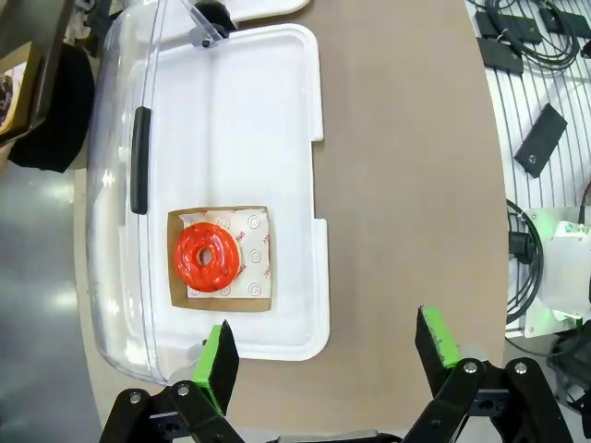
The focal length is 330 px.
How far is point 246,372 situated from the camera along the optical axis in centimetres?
43.9

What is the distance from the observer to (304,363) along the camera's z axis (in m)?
0.426

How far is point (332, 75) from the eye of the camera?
0.427 metres

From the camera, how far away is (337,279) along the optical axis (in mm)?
421

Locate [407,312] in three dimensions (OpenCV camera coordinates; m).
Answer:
(0.146, 0.111, 0.406)

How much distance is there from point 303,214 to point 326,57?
22.5 centimetres

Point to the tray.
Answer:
(37,28)

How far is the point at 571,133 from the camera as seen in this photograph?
483 mm

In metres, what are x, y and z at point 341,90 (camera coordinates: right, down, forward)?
(0.063, -0.183, 0.425)

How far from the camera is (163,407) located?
9.2cm

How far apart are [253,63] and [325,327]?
373 mm

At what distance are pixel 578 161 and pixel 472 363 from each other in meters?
0.656

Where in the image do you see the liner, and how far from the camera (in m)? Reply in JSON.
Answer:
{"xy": [249, 247], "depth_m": 0.432}

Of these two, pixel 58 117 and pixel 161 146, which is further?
pixel 58 117

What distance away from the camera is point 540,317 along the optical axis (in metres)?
0.473

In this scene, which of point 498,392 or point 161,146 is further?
point 161,146

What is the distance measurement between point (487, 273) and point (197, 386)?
1.341ft

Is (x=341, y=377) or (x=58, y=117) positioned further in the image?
(x=58, y=117)

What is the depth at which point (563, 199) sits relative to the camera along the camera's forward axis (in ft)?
1.583
